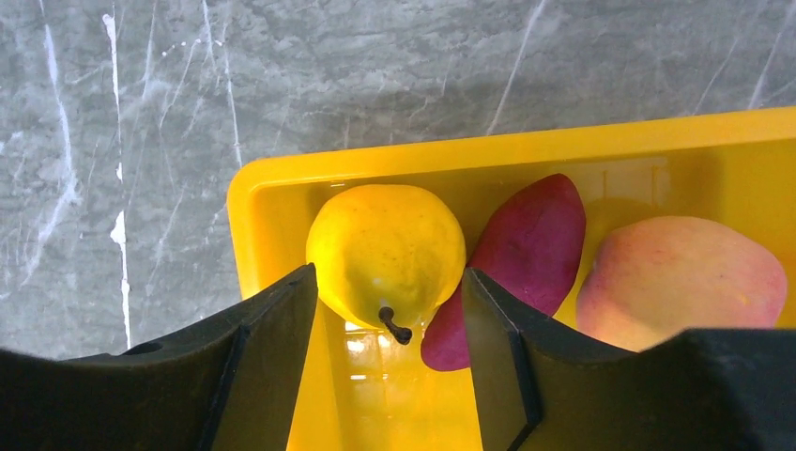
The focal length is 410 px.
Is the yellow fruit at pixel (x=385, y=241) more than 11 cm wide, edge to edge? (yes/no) No.
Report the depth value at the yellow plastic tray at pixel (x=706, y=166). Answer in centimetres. 20.6
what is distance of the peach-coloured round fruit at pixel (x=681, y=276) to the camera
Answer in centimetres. 15.5
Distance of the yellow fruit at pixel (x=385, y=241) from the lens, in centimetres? 15.7
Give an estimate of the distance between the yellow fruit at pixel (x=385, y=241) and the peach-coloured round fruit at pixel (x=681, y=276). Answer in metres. 0.114
